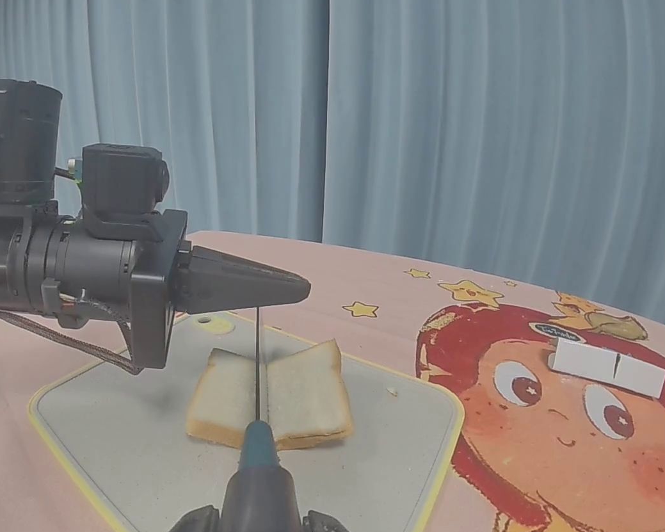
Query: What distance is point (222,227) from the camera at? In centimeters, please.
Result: 130.9 cm.
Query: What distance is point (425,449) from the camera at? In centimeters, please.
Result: 17.1 cm.
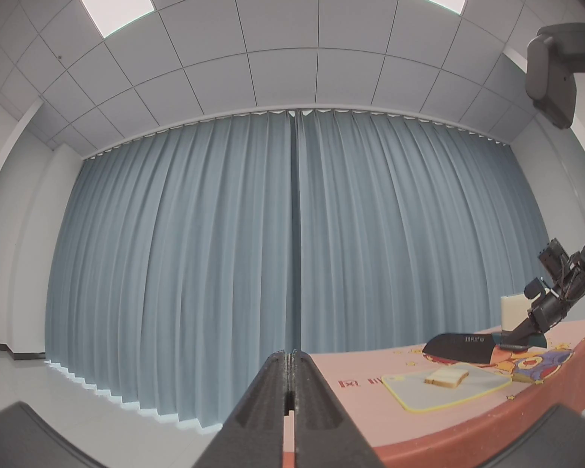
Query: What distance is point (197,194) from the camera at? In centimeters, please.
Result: 154.7 cm.
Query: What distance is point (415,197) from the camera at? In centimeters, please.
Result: 149.6 cm.
